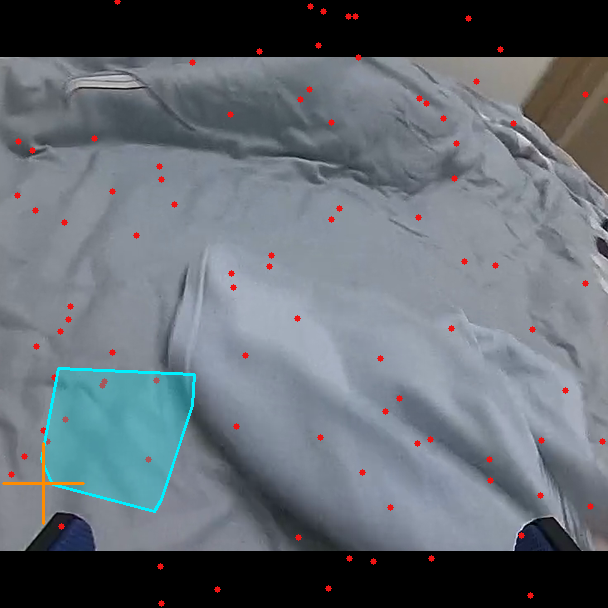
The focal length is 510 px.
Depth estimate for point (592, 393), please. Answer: 42.2 centimetres from the camera.
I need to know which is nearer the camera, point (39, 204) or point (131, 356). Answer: Closer: point (131, 356)
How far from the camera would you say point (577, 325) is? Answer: Close to 49.3 centimetres.
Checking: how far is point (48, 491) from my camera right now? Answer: Approximately 21.7 centimetres.
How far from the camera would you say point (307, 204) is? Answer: Looks like 48.5 centimetres.
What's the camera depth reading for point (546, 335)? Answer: 48.8 centimetres or so.
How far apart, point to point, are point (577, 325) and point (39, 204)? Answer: Around 52.3 centimetres.
